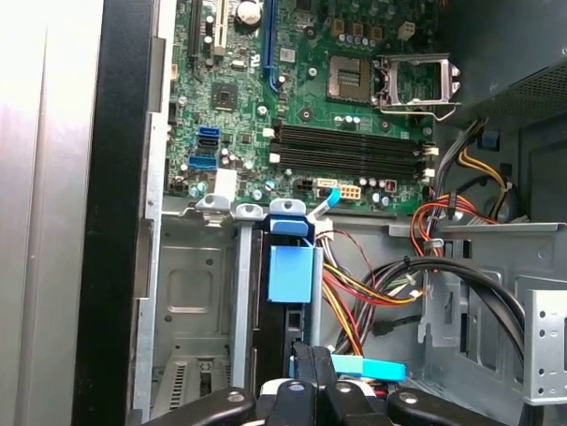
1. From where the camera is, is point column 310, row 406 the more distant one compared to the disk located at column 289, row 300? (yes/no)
no
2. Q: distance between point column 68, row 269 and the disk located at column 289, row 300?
Straight line: 21.8cm.
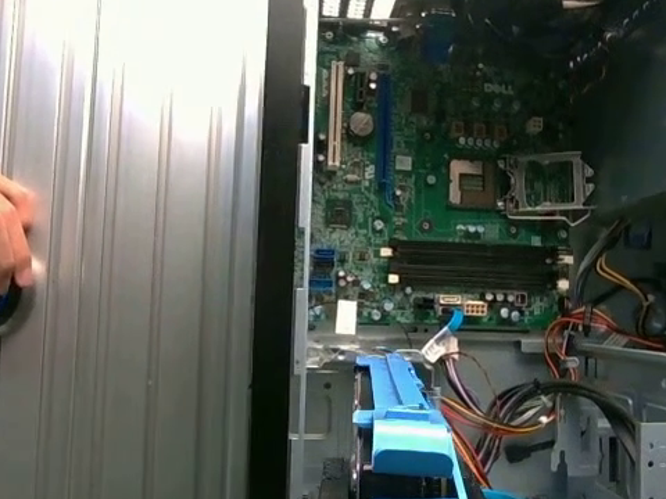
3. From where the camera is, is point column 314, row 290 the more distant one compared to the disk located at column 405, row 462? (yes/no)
yes
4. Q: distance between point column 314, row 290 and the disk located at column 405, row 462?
Straight line: 31.7cm.
